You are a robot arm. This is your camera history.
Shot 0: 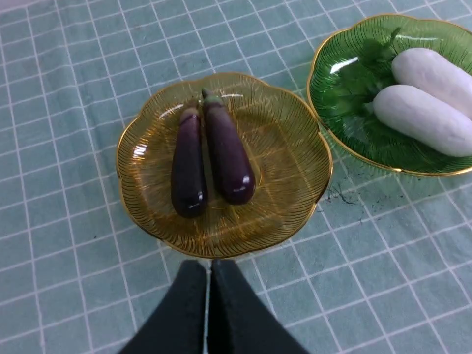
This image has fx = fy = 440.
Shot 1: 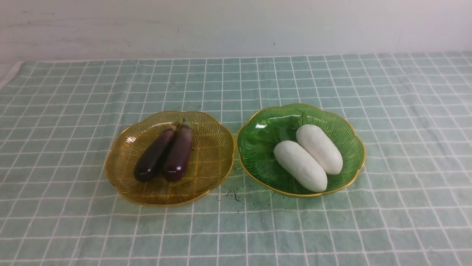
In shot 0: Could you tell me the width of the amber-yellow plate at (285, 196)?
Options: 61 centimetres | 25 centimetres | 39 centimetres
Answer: 25 centimetres
